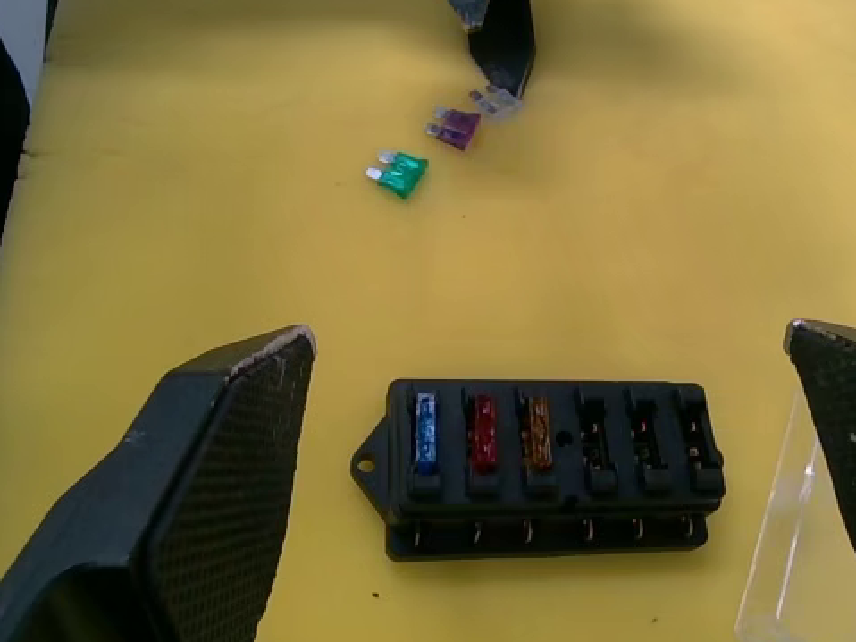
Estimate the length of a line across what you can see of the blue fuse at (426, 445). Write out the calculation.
Physical span: about 2.1 cm
Edges: (426, 394), (426, 473)
Apparent span = 473 - 394 = 79 px
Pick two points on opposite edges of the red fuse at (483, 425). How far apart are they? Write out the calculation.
Physical span: about 2.0 cm
Edges: (483, 396), (483, 473)
Apparent span = 473 - 396 = 77 px
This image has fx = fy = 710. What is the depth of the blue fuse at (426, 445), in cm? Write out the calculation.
Distance = focal length * physical span / apparent span = 710 * 2.1 / 79 = 18.9 cm
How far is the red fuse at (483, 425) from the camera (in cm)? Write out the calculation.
Distance = focal length * physical span / apparent span = 710 * 2.0 / 77 = 18.4 cm
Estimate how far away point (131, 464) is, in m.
0.063
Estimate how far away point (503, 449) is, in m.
0.184
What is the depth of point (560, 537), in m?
0.190
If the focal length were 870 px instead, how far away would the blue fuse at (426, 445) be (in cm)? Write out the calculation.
Distance = focal length * physical span / apparent span = 870 * 2.1 / 79 = 23.1 cm
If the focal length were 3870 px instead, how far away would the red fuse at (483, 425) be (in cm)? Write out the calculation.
Distance = focal length * physical span / apparent span = 3870 * 2.0 / 77 = 100.5 cm
